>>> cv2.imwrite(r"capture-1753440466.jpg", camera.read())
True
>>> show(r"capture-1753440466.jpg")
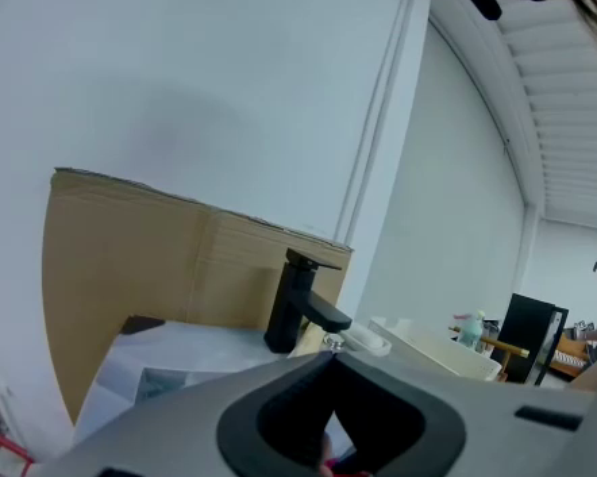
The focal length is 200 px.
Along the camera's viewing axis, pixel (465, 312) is 55.3 in out.
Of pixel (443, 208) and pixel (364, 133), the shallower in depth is pixel (364, 133).
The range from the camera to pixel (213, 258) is 14.0 in.
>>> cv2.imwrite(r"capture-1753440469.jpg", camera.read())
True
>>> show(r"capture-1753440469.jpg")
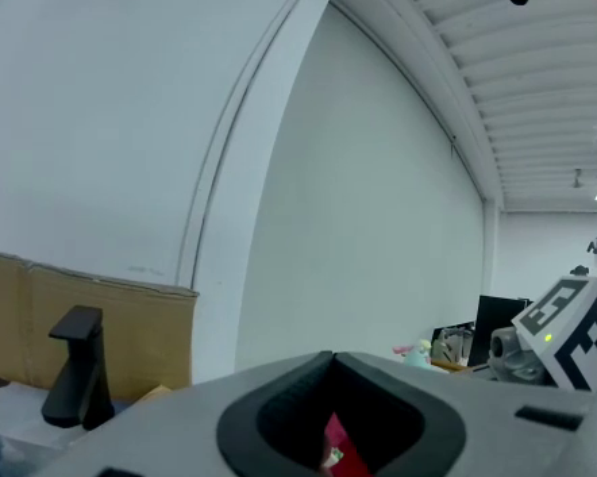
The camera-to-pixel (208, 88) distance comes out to 15.7 in.
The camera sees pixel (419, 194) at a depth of 49.3 in.
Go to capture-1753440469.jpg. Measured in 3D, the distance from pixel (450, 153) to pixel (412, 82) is 36.3 in.
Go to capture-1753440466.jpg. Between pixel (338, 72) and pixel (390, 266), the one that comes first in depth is pixel (338, 72).
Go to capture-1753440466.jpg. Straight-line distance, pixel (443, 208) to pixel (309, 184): 38.7 in.
